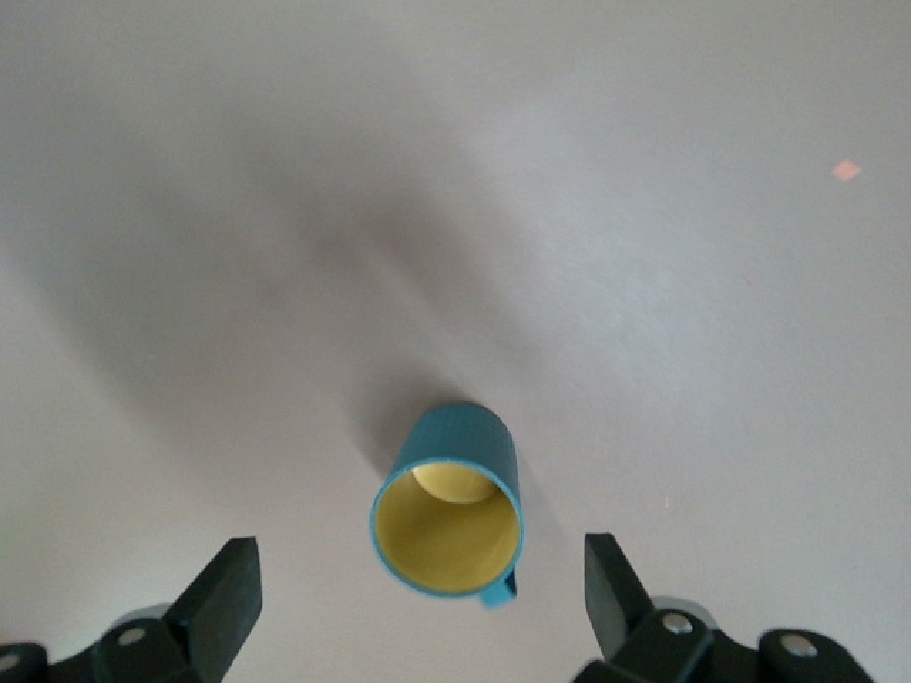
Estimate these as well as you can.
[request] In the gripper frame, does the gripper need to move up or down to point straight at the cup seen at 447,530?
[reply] Shift down.
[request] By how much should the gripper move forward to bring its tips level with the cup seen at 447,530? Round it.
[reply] 17 centimeters or so.
